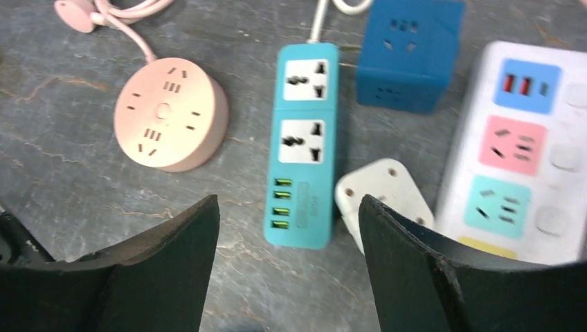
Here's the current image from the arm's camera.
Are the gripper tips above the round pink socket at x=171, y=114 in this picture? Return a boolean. False
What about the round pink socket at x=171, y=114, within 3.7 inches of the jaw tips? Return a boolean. False
